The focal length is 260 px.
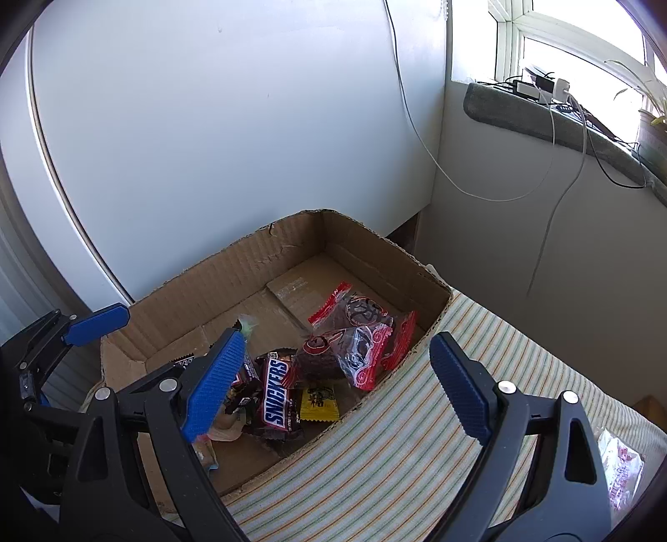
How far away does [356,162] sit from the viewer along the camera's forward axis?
1.137 feet

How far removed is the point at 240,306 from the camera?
245mm

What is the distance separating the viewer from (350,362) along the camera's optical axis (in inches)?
5.63

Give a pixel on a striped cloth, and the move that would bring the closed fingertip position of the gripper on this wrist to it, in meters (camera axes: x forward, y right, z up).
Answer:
(417, 438), offset (0.023, 0.061, -0.095)

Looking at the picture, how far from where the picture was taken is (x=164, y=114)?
14.9cm

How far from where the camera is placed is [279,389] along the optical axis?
0.163 meters

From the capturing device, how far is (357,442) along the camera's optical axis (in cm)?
15.5

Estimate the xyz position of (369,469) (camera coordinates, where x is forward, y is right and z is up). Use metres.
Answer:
(0.138, 0.025, -0.147)

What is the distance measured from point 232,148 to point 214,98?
5.5 centimetres

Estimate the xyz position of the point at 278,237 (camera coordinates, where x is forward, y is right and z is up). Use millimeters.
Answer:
(253, -56, 25)

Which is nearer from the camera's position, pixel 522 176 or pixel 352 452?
pixel 352 452

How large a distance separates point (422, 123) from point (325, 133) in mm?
241

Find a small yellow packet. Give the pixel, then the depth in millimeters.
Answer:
(317, 398), 169 millimeters

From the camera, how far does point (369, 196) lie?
0.411 meters

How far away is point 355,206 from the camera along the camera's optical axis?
399 mm

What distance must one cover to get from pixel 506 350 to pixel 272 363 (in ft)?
0.690

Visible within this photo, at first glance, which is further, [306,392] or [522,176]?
[522,176]

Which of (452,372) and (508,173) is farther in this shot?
(508,173)

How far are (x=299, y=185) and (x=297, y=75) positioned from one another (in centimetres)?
13.2
